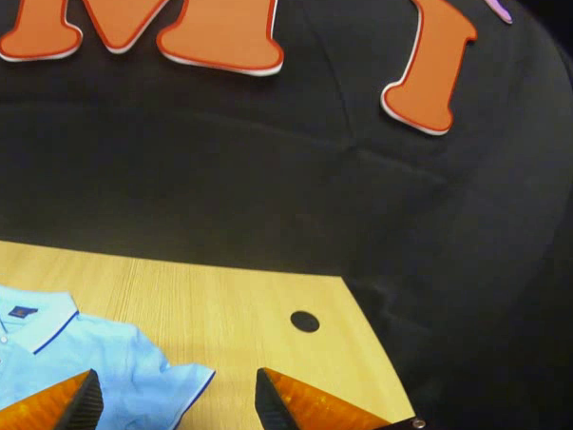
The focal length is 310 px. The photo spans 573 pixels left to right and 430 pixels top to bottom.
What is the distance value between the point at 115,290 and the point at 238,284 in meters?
0.208

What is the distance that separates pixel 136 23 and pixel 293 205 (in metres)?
0.366

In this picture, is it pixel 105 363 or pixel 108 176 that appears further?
pixel 108 176

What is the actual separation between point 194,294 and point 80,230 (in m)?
0.234

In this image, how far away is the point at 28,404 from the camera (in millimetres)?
64

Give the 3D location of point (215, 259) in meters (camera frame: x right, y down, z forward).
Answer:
(-0.126, 0.090, 0.528)

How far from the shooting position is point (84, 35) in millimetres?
246

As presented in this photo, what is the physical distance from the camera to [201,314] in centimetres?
41.5

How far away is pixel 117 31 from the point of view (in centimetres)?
25.8

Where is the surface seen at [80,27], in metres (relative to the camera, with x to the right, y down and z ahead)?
(-0.208, -0.271, 0.237)

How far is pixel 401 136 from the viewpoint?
0.440 meters

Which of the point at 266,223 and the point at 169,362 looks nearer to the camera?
the point at 169,362

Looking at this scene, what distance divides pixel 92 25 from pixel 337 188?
1.395 feet

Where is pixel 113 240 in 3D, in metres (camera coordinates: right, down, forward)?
(-0.291, 0.046, 0.455)

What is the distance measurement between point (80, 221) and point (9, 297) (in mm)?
187

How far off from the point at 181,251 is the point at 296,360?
28.4cm

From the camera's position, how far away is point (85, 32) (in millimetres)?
245

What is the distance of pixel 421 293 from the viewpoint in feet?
1.979

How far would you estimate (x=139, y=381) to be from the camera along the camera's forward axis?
270mm

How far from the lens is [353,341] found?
45.2cm

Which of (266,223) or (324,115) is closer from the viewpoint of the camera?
(324,115)
